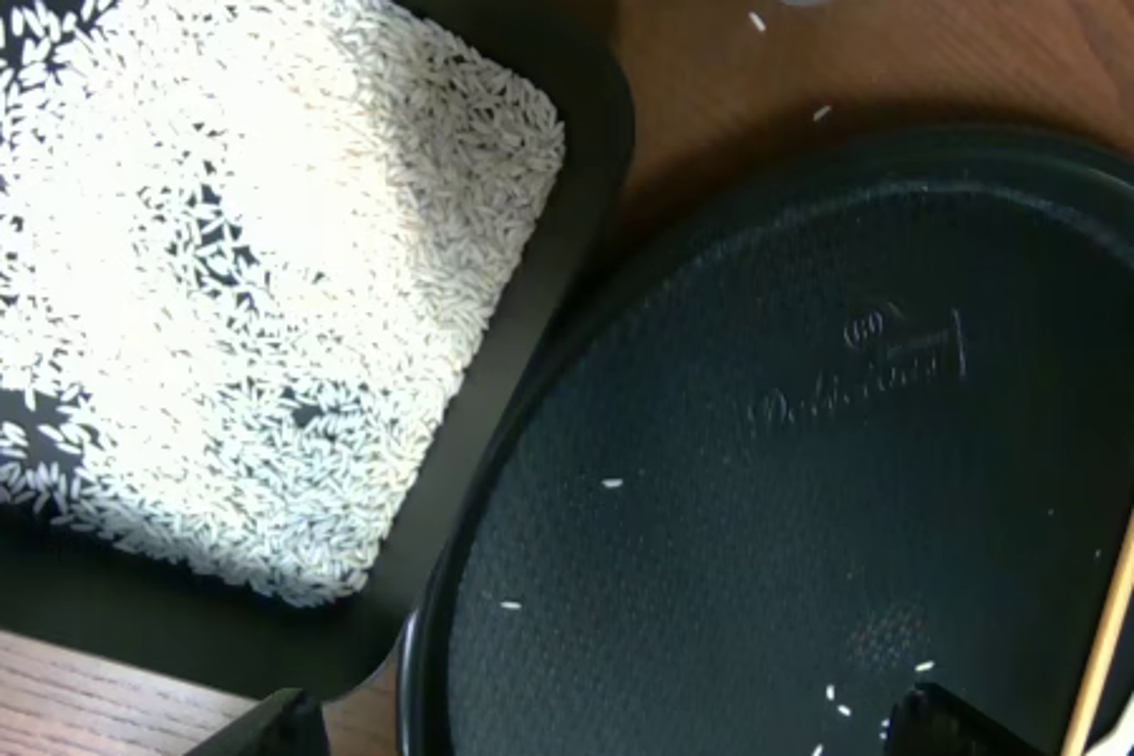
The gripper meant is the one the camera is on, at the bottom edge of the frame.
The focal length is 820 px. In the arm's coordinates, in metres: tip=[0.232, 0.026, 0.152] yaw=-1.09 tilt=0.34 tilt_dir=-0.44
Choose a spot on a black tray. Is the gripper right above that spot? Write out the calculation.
Black tray: pixel (583, 160)
Where the gripper would land: (466, 426)
Gap right in the image ≈ 0.037 m
Gap up in the image ≈ 0.075 m
Image right, in the arm's axes = (cos(yaw), sin(yaw)) = (cos(-1.09), sin(-1.09)) = (0.462, -0.887)
Image up, in the arm's axes = (-sin(yaw), cos(yaw)) = (0.887, 0.462)
Move = gap right × image right + gap up × image up = 0.037 × (0.462, -0.887) + 0.075 × (0.887, 0.462) = (0.084, 0.002) m
Target = tip + move = (0.232, 0.026) + (0.084, 0.002) = (0.316, 0.028) m
Distance to move = √(0.084² + 0.002²) = 0.084 m
Lined up (within 0.02 m)? 0.084 ≥ 0.02, so no
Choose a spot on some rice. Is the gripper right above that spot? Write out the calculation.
Rice: pixel (230, 263)
Where the gripper would land: (466, 426)
Gap right in the image ≈ -0.059 m
Gap up in the image ≈ 0.047 m
Image right, in the arm's axes = (cos(yaw), sin(yaw)) = (cos(-1.09), sin(-1.09)) = (0.462, -0.887)
Image up, in the arm's axes = (-sin(yaw), cos(yaw)) = (0.887, 0.462)
Move = gap right × image right + gap up × image up = -0.059 × (0.462, -0.887) + 0.047 × (0.887, 0.462) = (0.014, 0.074) m
Target = tip + move = (0.232, 0.026) + (0.014, 0.074) = (0.246, 0.100) m
Distance to move = √(0.014² + 0.074²) = 0.075 m
Lined up (within 0.02 m)? 0.075 ≥ 0.02, so no
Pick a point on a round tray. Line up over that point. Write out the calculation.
Round tray: pixel (810, 540)
Where the gripper would land: (466, 426)
Gap right in the image ≈ 0.118 m
Gap up in the image ≈ -0.049 m
Image right, in the arm's axes = (cos(yaw), sin(yaw)) = (cos(-1.09), sin(-1.09)) = (0.462, -0.887)
Image up, in the arm's axes = (-sin(yaw), cos(yaw)) = (0.887, 0.462)
Move = gap right × image right + gap up × image up = 0.118 × (0.462, -0.887) + (-0.049) × (0.887, 0.462) = (0.011, -0.127) m
Target = tip + move = (0.232, 0.026) + (0.011, -0.127) = (0.243, -0.101) m
Distance to move = √(0.011² + (-0.127)²) = 0.127 m
Already lined up (within 0.02 m)? 0.127 ≥ 0.02, so no
